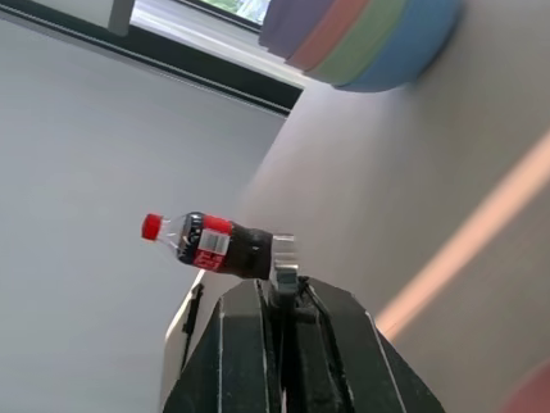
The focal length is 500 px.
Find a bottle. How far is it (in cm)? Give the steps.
Location: (210, 243)
Edge pixels: (201, 266), (214, 217)
Span in the image = √((214 - 201)² + (266 - 217)²) = 51 px
Physical span ≈ 5.3 cm
Depth = focal length · physical span / span in the image = 500 · 5.3 / 51 = 52.0 cm
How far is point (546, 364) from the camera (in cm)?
21.8
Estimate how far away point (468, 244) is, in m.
0.277
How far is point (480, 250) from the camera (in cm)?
26.9
